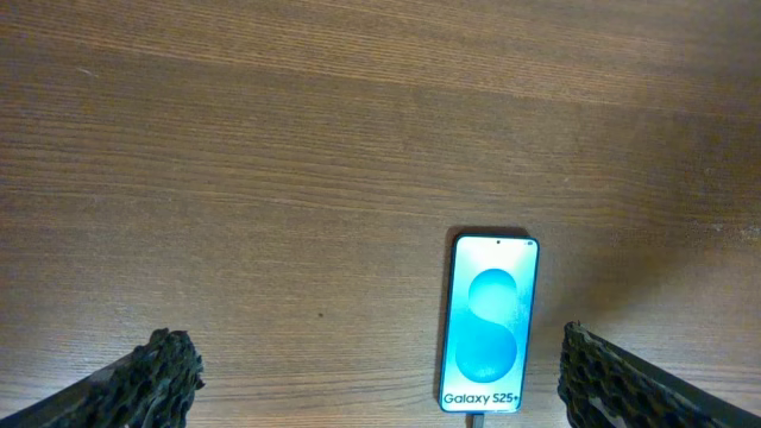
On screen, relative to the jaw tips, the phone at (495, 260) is higher.
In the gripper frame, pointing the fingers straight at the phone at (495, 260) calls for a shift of 0.096 m right and 0.106 m down.
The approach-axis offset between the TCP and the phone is 0.204 m.
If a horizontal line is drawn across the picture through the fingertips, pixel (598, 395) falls below it.
